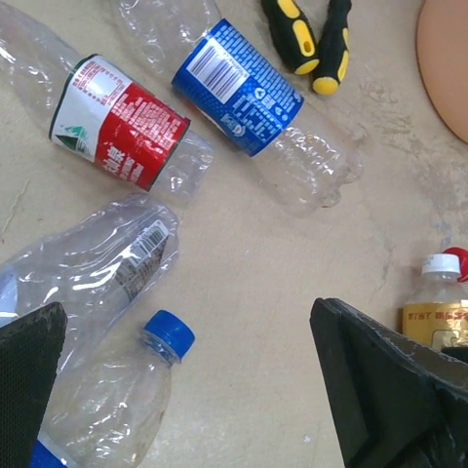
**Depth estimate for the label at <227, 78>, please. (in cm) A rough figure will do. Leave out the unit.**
27

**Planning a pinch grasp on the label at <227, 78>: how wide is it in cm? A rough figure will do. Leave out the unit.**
5

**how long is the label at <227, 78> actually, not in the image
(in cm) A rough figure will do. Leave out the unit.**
8

